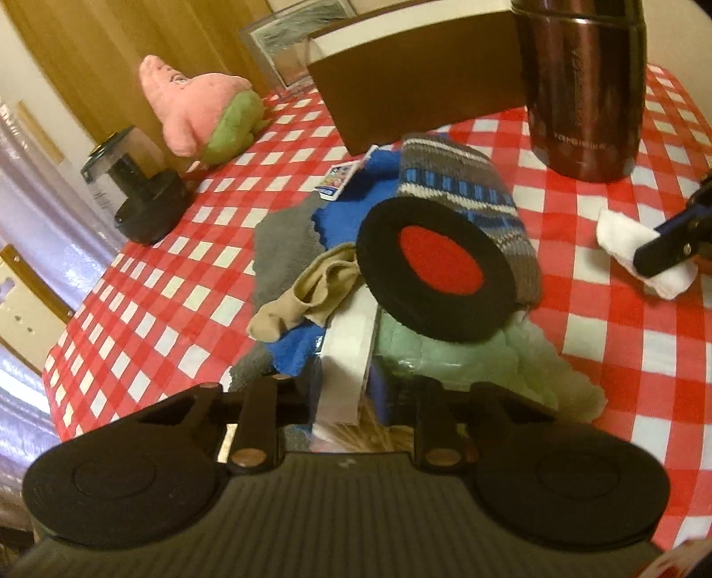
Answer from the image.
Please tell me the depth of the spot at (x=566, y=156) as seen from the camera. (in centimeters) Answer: Depth: 21 cm.
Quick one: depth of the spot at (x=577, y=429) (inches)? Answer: I'd estimate 2 in.
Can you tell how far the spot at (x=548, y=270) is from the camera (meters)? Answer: About 0.19 m.
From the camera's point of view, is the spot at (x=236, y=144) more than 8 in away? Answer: yep
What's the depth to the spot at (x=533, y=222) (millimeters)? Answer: Somewhere near 216 mm.
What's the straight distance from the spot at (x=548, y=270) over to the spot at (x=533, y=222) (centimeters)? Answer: Just about 4 cm.
